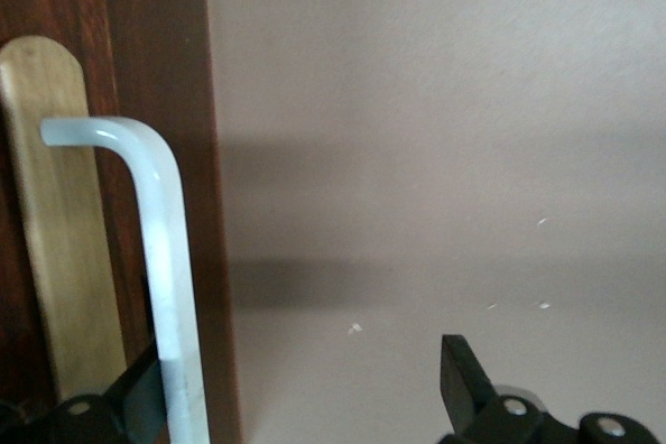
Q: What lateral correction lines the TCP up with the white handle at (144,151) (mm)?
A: I'd say 42 millimeters left.
